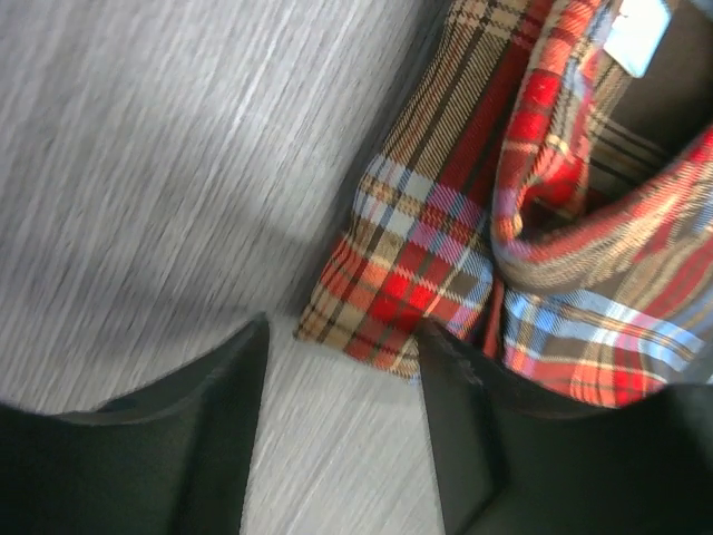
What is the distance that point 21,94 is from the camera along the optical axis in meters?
0.10

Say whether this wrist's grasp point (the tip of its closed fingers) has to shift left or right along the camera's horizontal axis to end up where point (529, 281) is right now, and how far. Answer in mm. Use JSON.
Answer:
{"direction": "right", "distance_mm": 58}

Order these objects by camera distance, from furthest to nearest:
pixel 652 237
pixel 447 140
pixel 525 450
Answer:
pixel 652 237, pixel 447 140, pixel 525 450

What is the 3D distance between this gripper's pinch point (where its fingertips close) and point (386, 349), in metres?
0.02

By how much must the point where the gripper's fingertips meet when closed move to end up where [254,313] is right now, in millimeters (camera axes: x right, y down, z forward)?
(-34, -2, 8)

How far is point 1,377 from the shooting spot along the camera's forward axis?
0.418ft

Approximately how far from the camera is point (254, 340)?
0.12m

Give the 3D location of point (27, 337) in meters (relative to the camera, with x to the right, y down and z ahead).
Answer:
(-0.096, 0.020, 0.126)

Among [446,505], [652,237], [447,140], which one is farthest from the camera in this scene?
[652,237]

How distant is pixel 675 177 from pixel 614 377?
3.94 inches

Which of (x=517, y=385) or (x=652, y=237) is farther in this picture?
(x=652, y=237)

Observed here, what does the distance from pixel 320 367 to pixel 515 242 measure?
0.10m

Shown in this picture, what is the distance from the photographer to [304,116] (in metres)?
0.14

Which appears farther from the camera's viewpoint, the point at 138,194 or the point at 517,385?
the point at 138,194

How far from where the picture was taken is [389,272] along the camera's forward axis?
0.14 metres

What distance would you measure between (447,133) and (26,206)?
11.8 centimetres

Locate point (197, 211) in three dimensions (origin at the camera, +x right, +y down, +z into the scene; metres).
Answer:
(-0.049, -0.018, 0.134)

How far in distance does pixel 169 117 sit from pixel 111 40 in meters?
0.02

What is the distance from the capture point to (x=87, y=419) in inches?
2.37

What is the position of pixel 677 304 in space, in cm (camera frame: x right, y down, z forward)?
(14.7, 1.6, 19.8)

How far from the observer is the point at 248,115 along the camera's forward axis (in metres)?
0.13

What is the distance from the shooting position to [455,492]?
101mm

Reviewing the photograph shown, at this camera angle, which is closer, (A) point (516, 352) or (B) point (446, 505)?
(B) point (446, 505)

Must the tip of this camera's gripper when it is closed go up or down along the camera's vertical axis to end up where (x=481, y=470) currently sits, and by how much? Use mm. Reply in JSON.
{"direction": "down", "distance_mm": 20}

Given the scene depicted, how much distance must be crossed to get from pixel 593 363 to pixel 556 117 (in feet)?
0.39

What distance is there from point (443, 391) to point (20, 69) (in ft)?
0.42

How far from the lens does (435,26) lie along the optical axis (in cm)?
14.6
